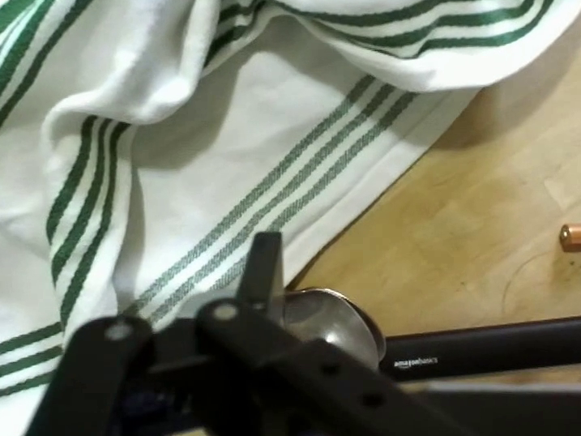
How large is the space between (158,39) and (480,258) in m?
0.220

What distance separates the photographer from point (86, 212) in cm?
29.9

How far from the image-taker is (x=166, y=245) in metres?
0.342

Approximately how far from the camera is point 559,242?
0.351 m

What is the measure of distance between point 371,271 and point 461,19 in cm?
15.4

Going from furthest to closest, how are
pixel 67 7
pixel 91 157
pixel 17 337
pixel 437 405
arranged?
1. pixel 17 337
2. pixel 91 157
3. pixel 67 7
4. pixel 437 405

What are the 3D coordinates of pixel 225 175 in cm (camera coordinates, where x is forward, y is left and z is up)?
(34.0, 3.7, 2.4)

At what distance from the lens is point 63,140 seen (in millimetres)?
286

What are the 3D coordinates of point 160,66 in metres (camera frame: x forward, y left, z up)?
(0.283, 0.061, 0.072)

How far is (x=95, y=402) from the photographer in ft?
0.306

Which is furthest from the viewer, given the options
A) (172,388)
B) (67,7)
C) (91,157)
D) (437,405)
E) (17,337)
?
(17,337)

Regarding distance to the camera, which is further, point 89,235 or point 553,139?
point 553,139

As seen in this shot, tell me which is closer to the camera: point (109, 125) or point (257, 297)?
point (257, 297)

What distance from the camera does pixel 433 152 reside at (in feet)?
1.117

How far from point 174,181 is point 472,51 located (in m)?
0.175

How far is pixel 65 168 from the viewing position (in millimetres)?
289

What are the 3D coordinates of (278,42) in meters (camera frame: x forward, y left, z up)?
(0.321, 0.006, 0.096)

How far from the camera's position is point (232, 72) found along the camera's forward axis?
12.86 inches

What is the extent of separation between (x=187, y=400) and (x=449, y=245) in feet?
0.857

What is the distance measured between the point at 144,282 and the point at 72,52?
131 millimetres

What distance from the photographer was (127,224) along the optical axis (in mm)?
342

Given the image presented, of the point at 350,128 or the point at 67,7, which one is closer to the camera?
the point at 67,7

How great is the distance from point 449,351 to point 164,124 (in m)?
0.208
